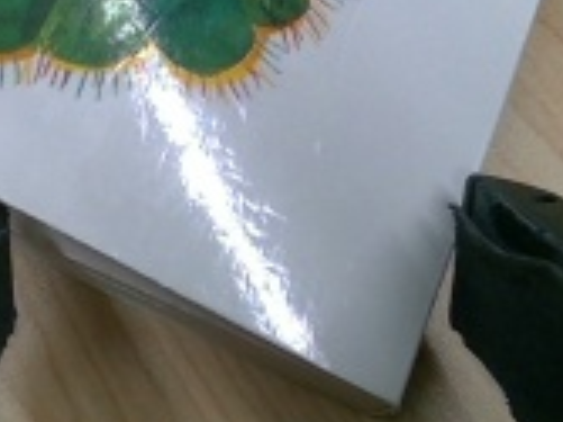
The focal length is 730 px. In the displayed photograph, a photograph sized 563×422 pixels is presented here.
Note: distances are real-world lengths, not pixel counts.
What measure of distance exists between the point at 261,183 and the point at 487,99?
0.115 feet

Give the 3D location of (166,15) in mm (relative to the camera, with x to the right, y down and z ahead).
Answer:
(-15, -26, 95)

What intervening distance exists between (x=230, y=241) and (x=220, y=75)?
0.022 m

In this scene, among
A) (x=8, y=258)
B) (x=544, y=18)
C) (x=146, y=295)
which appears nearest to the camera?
(x=8, y=258)

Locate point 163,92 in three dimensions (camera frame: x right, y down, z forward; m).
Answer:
(-0.015, -0.015, 0.092)

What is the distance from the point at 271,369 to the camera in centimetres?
11.3

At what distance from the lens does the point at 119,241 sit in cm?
8.8

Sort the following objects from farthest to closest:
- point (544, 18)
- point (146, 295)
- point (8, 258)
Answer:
point (544, 18)
point (146, 295)
point (8, 258)

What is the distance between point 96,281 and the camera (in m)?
0.112

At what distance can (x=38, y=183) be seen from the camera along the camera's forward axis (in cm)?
8.6

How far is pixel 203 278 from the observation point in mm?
89

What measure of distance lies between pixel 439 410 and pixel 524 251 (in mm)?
38

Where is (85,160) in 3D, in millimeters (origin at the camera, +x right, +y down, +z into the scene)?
(-24, -6, 88)

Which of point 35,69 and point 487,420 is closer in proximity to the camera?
point 35,69

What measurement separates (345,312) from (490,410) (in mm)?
37

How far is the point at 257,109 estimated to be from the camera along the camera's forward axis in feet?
0.313

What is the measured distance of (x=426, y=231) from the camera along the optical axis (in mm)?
98

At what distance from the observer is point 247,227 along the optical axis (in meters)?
0.092

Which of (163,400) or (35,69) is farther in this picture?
(163,400)

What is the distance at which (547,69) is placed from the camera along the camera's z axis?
0.446 ft

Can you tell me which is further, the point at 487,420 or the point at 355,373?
the point at 487,420
